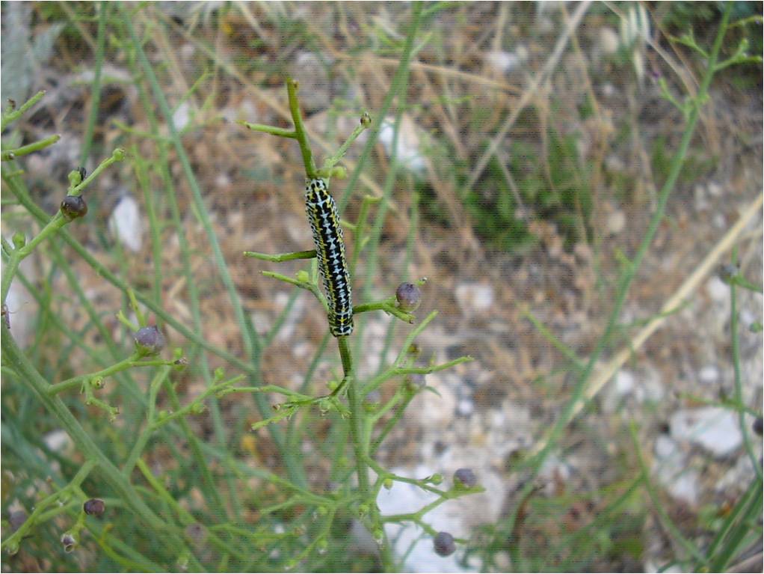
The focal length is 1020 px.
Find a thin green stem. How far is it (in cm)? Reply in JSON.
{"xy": [659, 504], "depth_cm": 35.4}
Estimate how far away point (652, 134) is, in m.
0.488
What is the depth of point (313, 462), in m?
0.420
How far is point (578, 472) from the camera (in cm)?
43.5
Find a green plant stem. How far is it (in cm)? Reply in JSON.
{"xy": [217, 251], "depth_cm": 31.2}
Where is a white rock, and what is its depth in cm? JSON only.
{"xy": [707, 429], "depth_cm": 44.6}
